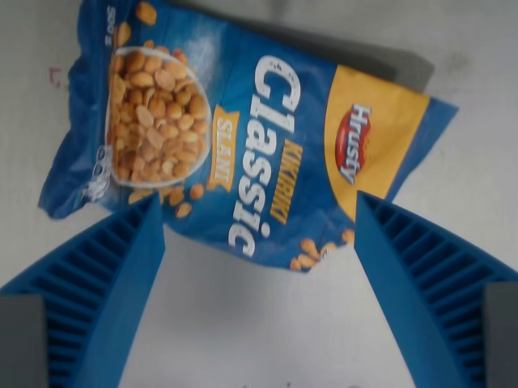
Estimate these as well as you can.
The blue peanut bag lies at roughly 30.6 centimeters from the camera.
